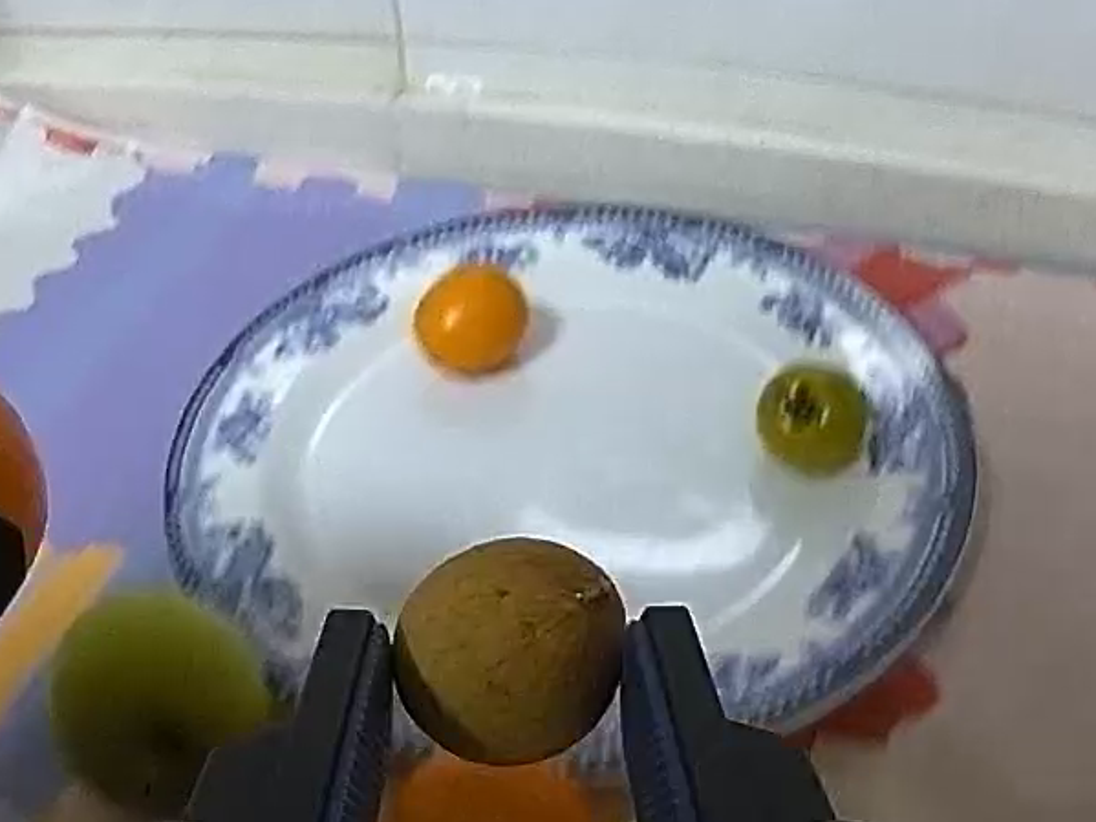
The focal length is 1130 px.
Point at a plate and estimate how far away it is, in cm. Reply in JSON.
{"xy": [330, 462], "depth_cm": 31.3}
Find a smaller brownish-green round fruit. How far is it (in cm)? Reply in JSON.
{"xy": [809, 411], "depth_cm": 28.6}
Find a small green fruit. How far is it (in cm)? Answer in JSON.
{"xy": [158, 676], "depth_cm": 20.8}
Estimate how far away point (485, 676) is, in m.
0.114
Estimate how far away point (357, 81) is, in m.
0.419
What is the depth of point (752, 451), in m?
0.305
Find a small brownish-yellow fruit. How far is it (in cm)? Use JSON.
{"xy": [513, 627], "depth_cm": 11.5}
